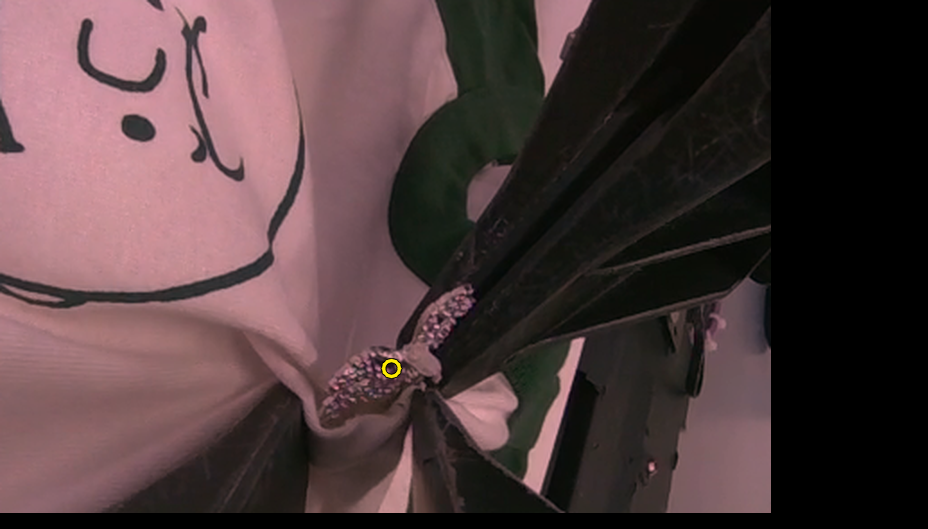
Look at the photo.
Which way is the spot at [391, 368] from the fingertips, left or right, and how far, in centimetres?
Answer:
right: 0.7 centimeters
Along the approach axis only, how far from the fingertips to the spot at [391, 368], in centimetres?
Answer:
0.7 centimeters
